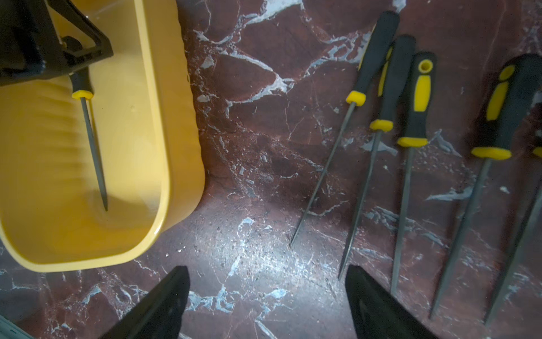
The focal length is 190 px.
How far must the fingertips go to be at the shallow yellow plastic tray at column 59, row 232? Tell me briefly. About 205 millimetres straight-line.
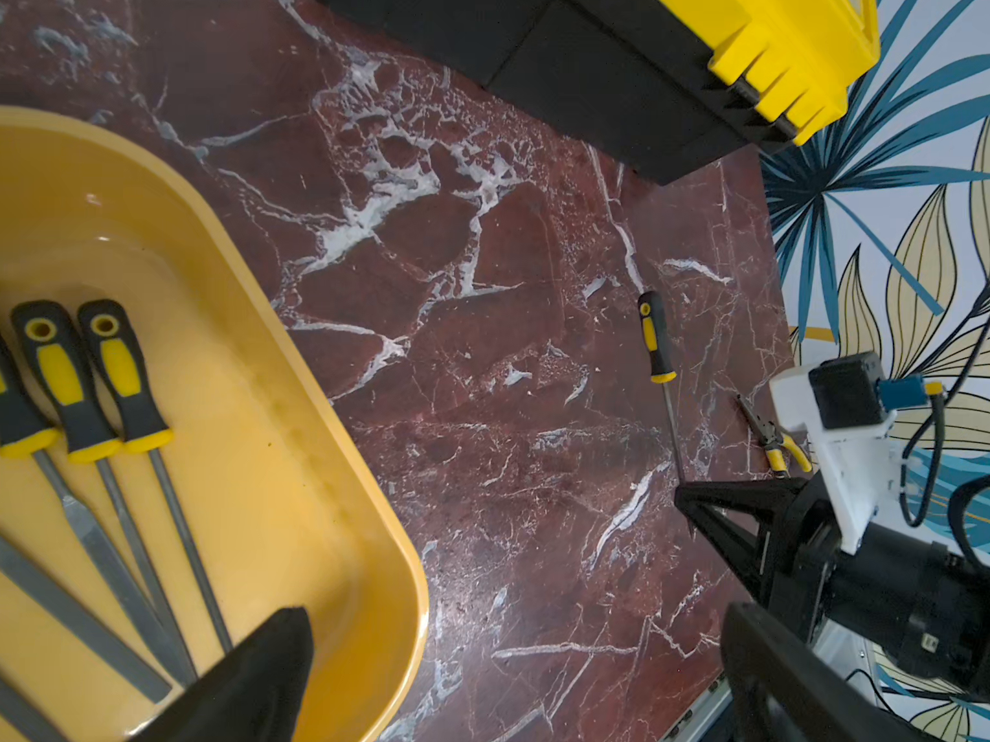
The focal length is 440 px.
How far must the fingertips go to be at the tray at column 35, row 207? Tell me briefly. About 229 millimetres straight-line.
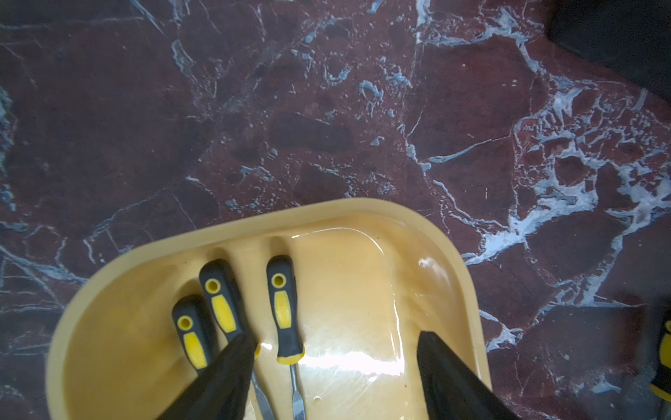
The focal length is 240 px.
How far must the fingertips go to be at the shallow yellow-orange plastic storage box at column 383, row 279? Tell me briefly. About 69 millimetres straight-line.
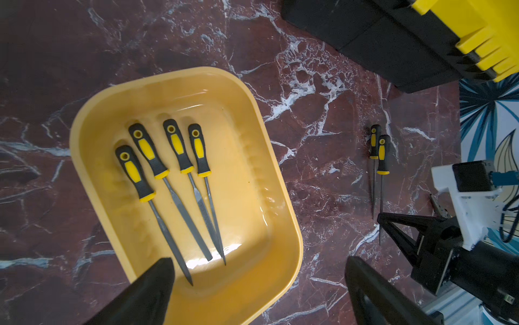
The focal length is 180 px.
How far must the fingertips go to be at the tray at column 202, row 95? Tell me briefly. About 193 millimetres straight-line.
